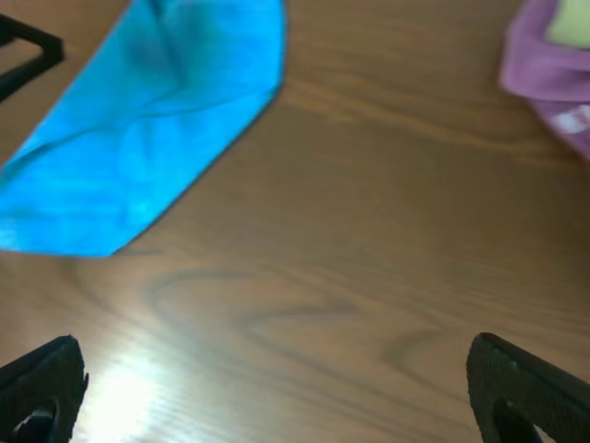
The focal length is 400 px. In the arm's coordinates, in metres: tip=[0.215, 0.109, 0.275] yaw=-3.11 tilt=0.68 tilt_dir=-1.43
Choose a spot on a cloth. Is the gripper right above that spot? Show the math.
Cloth: at (176, 85)
Where the gripper would land: (297, 331)
Offset right in the image: about -0.129 m
Offset up in the image: about 0.256 m
Image right, in the arm's axes = (cos(yaw), sin(yaw)) = (cos(-3.11), sin(-3.11)) = (-1.000, -0.032)
Image up, in the arm's axes = (-sin(yaw), cos(yaw)) = (0.032, -1.000)
Move = offset right * image right + offset up * image up = -0.129 * (-1.000, -0.032) + 0.256 * (0.032, -1.000) = (0.137, -0.252) m
Target = tip + move = (0.215, 0.109) + (0.137, -0.252) = (0.352, -0.143) m
Distance to move = sqrt(0.137^2 + (-0.252)^2) = 0.287 m
Lined up (within 0.02 m)? 0.287 >= 0.02, so no
